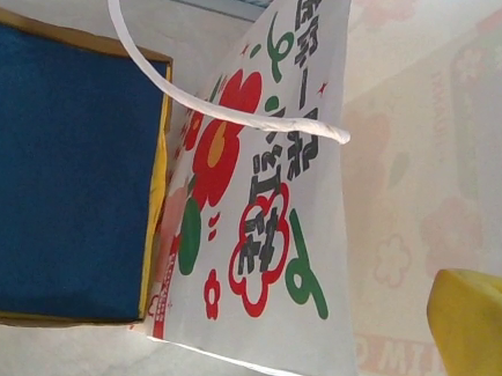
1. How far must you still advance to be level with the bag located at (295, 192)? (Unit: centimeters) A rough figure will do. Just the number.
7
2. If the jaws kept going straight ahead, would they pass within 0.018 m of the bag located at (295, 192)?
no
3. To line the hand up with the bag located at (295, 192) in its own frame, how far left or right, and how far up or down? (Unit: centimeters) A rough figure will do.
4 right and 2 down
